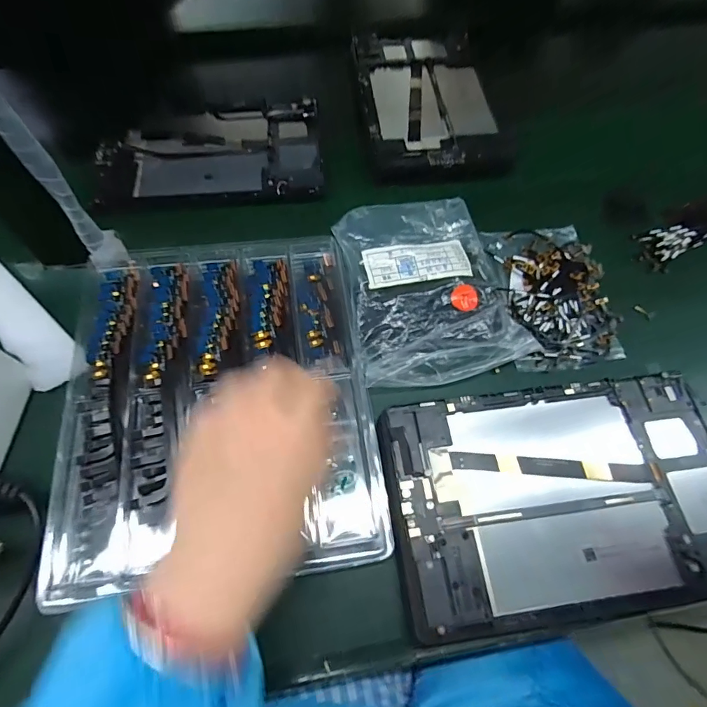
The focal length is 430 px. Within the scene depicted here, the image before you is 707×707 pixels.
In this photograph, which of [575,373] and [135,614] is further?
[575,373]

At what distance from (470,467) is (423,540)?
0.061 metres

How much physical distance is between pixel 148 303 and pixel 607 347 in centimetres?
39.5

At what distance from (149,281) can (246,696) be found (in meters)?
0.305

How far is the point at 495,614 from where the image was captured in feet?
0.885

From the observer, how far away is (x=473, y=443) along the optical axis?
34.16 inches

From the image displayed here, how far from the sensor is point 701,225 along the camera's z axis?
444mm

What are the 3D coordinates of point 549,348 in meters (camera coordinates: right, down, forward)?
(0.170, -0.004, 0.375)

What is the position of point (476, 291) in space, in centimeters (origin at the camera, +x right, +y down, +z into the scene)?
(11.0, -5.6, 38.7)

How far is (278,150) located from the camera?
1.545 feet

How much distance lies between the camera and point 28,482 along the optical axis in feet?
1.084

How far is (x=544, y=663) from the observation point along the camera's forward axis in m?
0.392

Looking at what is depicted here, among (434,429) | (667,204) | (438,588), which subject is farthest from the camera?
(667,204)

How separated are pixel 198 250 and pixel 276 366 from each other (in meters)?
0.199

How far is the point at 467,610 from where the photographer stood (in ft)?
0.876

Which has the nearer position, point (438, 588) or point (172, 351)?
point (438, 588)

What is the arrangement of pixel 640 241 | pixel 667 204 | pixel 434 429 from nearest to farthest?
pixel 434 429 < pixel 640 241 < pixel 667 204

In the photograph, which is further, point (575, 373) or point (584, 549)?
point (575, 373)

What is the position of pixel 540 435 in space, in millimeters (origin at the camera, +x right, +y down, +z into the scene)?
(344, 152, 796)

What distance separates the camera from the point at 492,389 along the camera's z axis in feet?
1.110

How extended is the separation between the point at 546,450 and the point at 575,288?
1.561ft

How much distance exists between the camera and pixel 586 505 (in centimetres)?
29.6

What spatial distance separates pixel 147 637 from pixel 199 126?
1.622 feet
